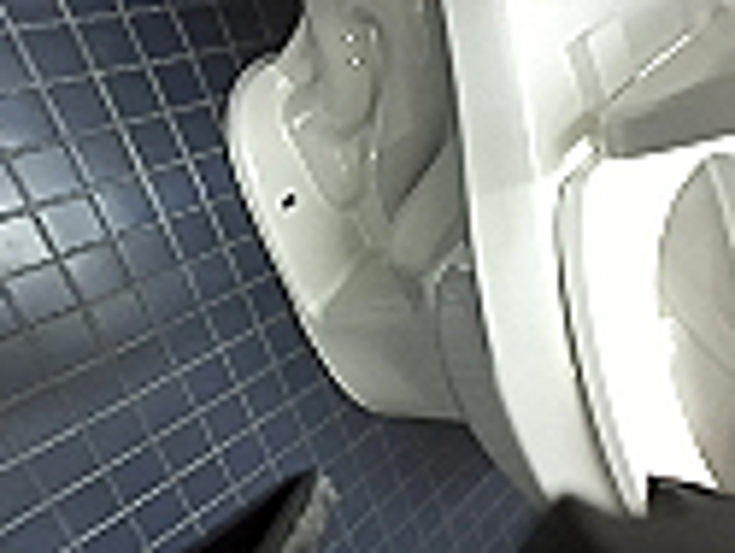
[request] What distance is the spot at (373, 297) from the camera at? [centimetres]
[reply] 61.1 centimetres
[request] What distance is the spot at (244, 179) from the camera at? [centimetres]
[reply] 63.0 centimetres
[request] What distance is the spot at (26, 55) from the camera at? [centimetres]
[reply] 51.7 centimetres
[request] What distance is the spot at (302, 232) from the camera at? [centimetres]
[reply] 65.9 centimetres
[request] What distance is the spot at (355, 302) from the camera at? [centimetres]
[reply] 62.8 centimetres
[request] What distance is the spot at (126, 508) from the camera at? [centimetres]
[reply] 55.5 centimetres
